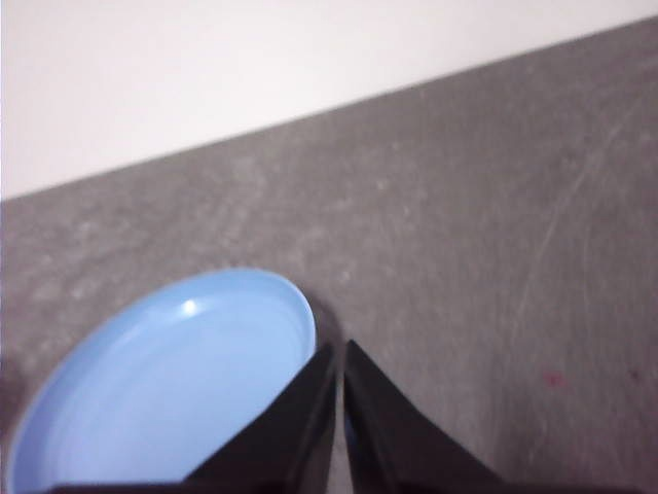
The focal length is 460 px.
<question>how much deeper in the frame is the spot at pixel <586, 161> than the blue plate at pixel <175, 390></question>
<answer>approximately 8.0 cm</answer>
<question>Less than 65 cm between the lens and the desk at pixel <492, 237>? Write 1 for yes and 0 for no.</question>
<answer>1</answer>
<question>Tell me if the spot at pixel <14, 312> is beyond 30 cm from the camera. Write 1 for yes and 0 for no.</question>
<answer>1</answer>
<question>Need depth of the spot at pixel <425, 453> from the camera.</question>
<answer>approximately 7.3 cm</answer>
<question>closer to camera: the spot at pixel <177, 361> or the spot at pixel <573, 86>?</question>
<answer>the spot at pixel <177, 361></answer>
<question>Estimate, in the real 3D scene, the distance from the spot at pixel <14, 312> to the blue plate at pixel <175, 390>.</question>
<answer>approximately 28.4 cm</answer>
<question>What's the distance from my viewpoint to the spot at pixel <221, 333>?</question>
<answer>approximately 35.0 cm</answer>
<question>how far away is the desk at pixel <492, 237> from the spot at pixel <3, 371></question>
<answer>approximately 42.7 cm</answer>
